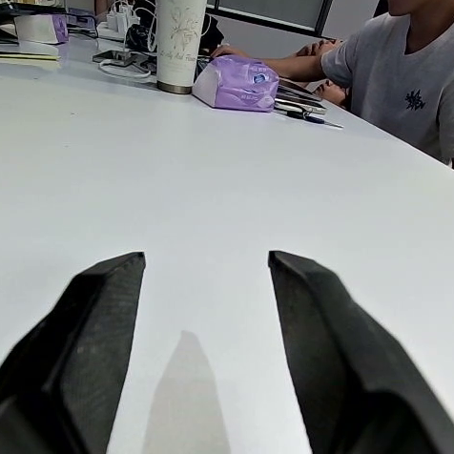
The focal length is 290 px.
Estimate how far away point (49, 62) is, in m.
0.51
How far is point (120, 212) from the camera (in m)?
0.19
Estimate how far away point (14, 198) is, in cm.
17.7
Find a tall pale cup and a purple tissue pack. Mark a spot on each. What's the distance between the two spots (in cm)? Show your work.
Tall pale cup: pixel (180, 43), depth ≈ 45.3 cm
Purple tissue pack: pixel (237, 84), depth ≈ 44.6 cm
Difference in the image plane ≈ 11.0 cm
Depth difference = 45.3 - 44.6 = 0.7 cm
Total distance = √(difference in the image plane² + depth difference²) = √(11.0² + 0.7²) = 11.0 cm
